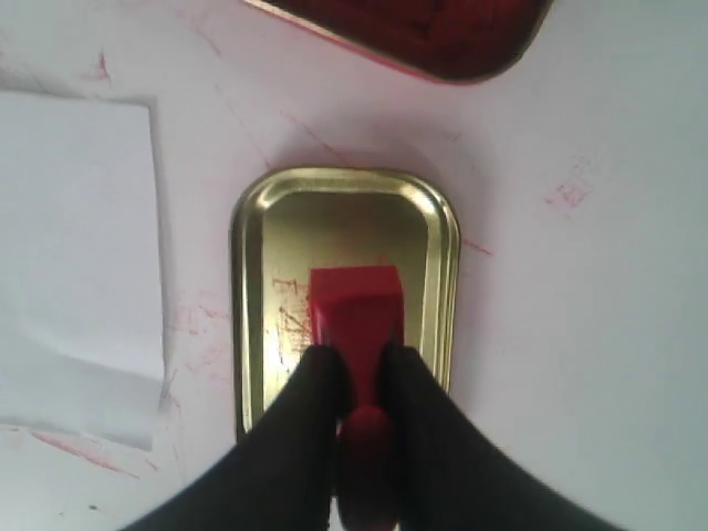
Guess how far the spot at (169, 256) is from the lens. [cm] Somewhere near 21.4 cm.
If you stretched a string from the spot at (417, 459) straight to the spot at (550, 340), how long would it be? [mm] That's roughly 161 mm.
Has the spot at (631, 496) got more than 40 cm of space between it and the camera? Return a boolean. false
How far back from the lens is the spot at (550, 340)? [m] Around 0.221 m.
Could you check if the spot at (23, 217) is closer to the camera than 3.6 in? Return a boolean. false
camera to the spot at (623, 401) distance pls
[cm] 22.6 cm, roughly.
